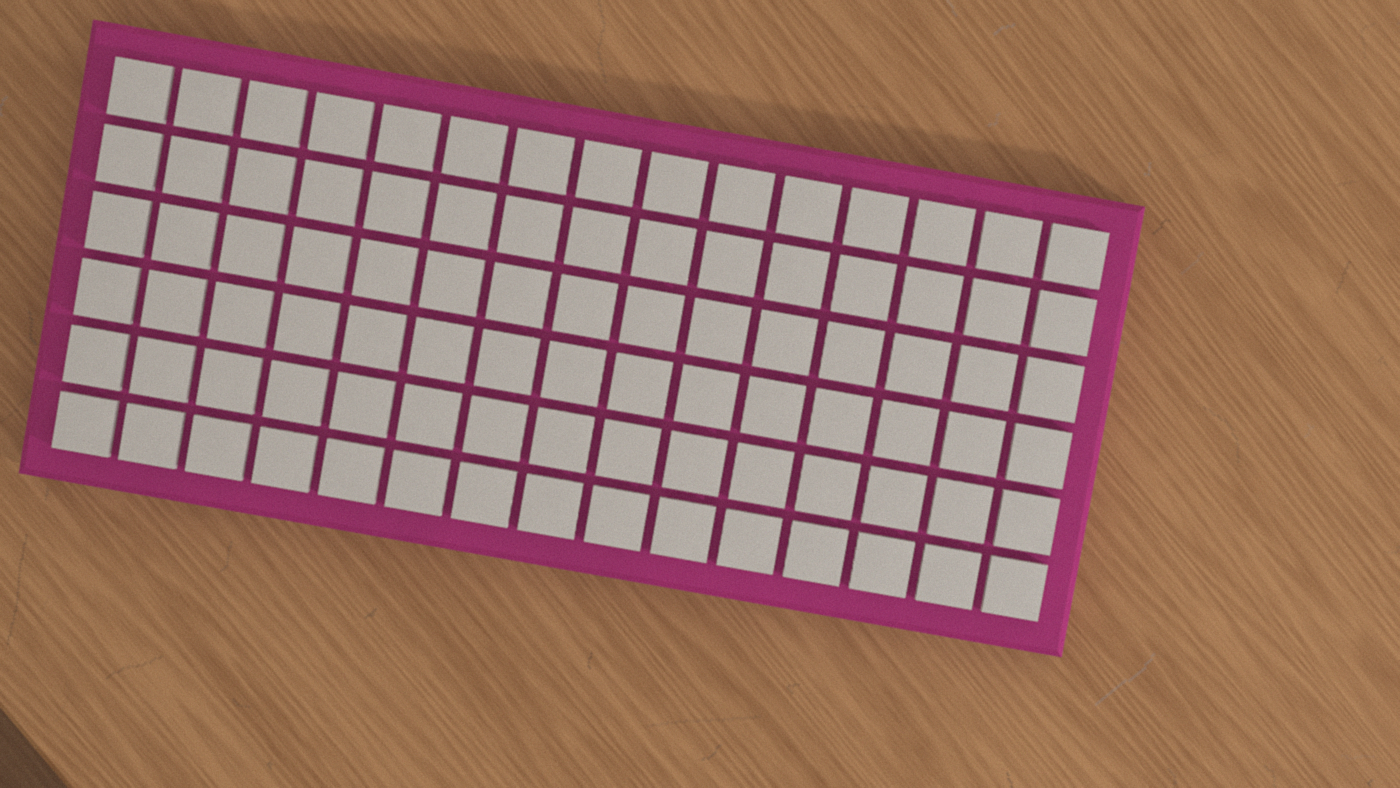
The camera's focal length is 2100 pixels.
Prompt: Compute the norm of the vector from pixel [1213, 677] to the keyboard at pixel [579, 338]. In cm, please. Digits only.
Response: 20.9

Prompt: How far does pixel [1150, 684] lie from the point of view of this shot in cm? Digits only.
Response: 61.1

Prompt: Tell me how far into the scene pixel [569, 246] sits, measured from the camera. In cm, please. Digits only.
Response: 58.9

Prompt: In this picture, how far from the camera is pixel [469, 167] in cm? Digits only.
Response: 58.8

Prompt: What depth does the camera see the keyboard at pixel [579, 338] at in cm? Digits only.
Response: 59.3

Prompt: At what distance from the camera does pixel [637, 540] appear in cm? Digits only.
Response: 59.3

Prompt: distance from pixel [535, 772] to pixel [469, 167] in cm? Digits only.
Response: 17.6

